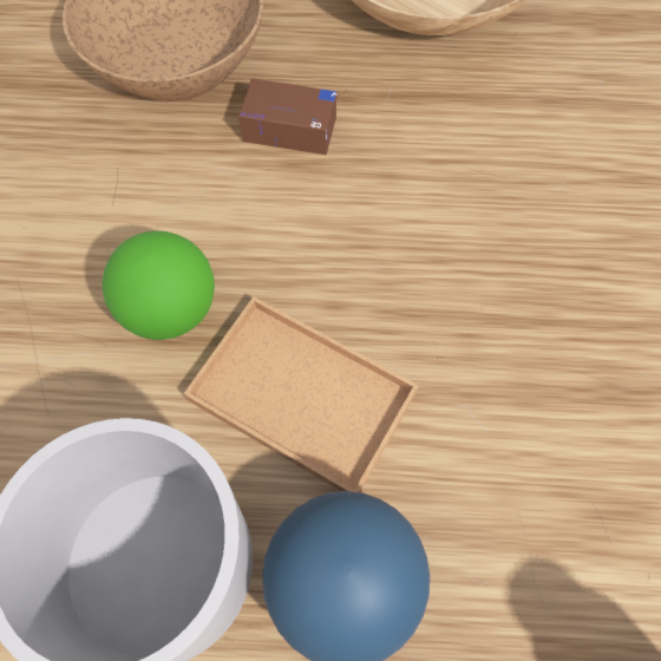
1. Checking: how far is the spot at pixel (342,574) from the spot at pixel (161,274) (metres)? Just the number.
0.155
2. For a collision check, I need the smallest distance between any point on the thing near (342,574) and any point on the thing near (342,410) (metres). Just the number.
0.010
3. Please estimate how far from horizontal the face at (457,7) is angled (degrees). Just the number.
0
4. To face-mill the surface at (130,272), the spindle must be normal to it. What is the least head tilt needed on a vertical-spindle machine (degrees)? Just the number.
21
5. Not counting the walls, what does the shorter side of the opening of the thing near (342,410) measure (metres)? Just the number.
0.058
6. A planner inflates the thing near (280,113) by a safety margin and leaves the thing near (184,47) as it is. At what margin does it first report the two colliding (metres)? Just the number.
0.011
